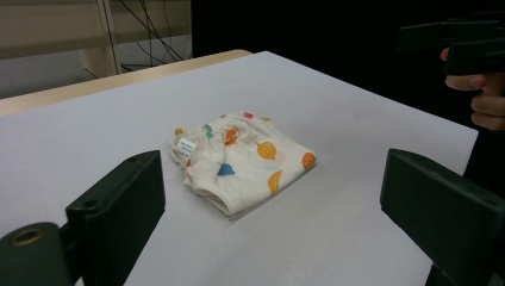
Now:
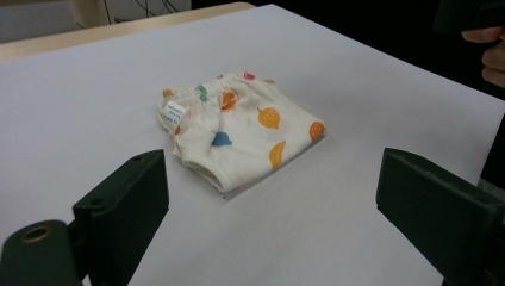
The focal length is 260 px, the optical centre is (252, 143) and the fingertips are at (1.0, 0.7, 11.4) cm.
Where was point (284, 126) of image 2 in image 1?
[279, 158]
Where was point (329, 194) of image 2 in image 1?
[322, 215]
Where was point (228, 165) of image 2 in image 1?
[232, 191]
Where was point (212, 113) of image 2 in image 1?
[217, 148]
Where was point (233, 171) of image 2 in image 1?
[237, 196]
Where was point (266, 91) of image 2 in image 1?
[263, 127]
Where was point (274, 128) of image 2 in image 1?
[271, 159]
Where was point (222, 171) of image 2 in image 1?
[227, 196]
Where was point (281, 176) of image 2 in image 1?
[279, 201]
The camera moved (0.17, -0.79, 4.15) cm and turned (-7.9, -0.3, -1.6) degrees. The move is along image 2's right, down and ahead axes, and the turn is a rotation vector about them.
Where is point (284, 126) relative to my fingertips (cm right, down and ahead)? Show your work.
Same point in image 1: (279, 158)
Lens distortion: small
Without the rotation = (279, 158) rotated by (7.9, 0.3, 1.6) degrees = (280, 123)
Parallax in x = 280 - 284 = -4 px, too small to triangulate
Depth by eye ≈ 29.6 cm
Right of the camera = (x - centre x) × depth / focal length = (284 - 252) × 29.6 / 260 = 3.6 cm
Down from the camera = (y - centre y) × depth / focal length = (126 - 143) × 29.6 / 260 = -1.9 cm
Offset = (right, down, depth) - fingertips = (3.6, -1.9, 29.6) - (1.0, 0.7, 11.4) = (2.6, -2.6, 18.2) cm
Between the fingers? no
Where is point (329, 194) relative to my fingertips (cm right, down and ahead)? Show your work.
Same point in image 1: (322, 215)
Lens distortion: small
Without the rotation = (322, 215) rotated by (7.9, 0.3, 1.6) degrees = (320, 180)
Parallax in y = 180 - 194 = -14 px
Pixels from centre = 180 - 143 = 37 px
Depth = (focal length × move down - pixels from centre × move ahead) / parallax = (260 × (-0.79) - 37 × 4.15) / (-14) = (-205.4 - 153.55) / (-14) = -358.95 / (-14) = 25.6 cm
Right of the camera = (x - centre x) × depth / focal length = (329 - 252) × 25.6 / 260 = 7.6 cm
Down from the camera = (y - centre y) × depth / focal length = (194 - 143) × 25.6 / 260 = 5.0 cm
Offset = (right, down, depth) - fingertips = (7.6, 5.0, 25.6) - (1.0, 0.7, 11.4) = (6.6, 4.3, 14.2) cm
Between the fingers? no
